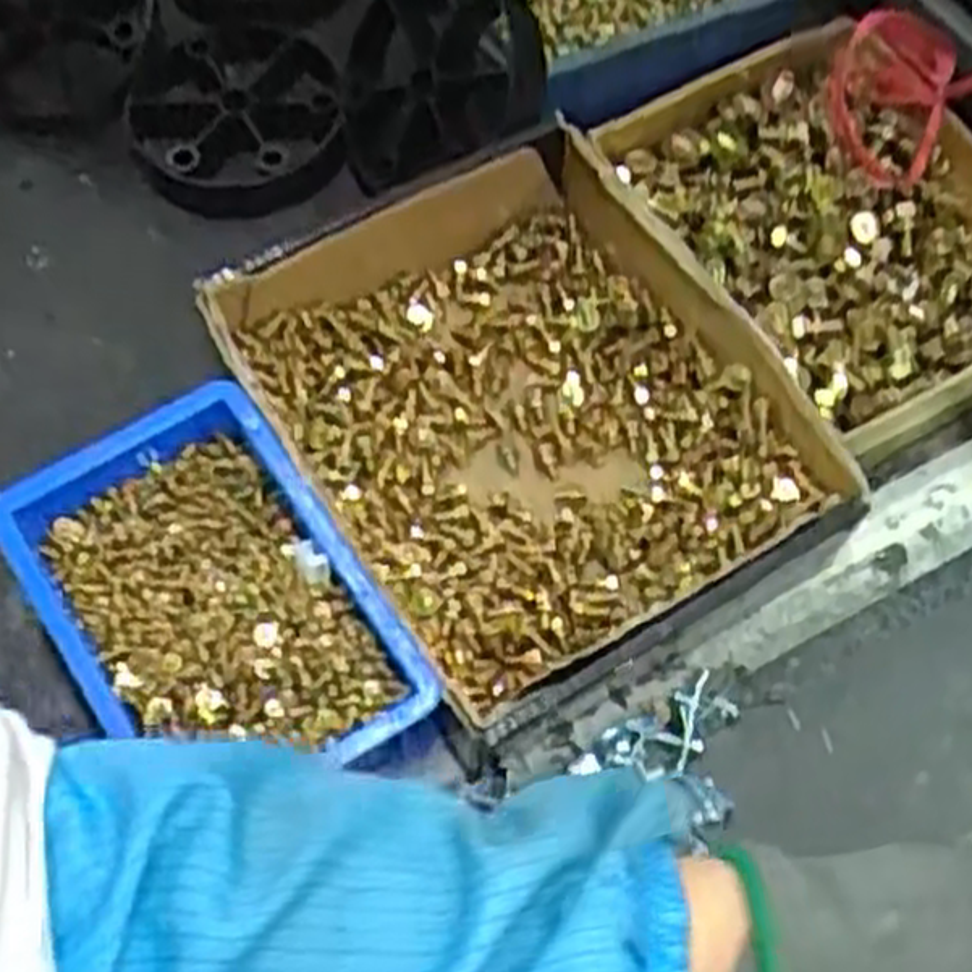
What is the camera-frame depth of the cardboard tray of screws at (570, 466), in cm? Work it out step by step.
Edges: (386, 205), (672, 633)
Actual span parallel to the image plane ~ 19.1 cm
Apparent span = sqrt((672 - 386)**2 + (633 - 205)**2) = 515 px
Focal length ~ 1300 px
Distance = focal length * actual span / apparent span = 1300 * 19.1 / 515 = 48.2 cm
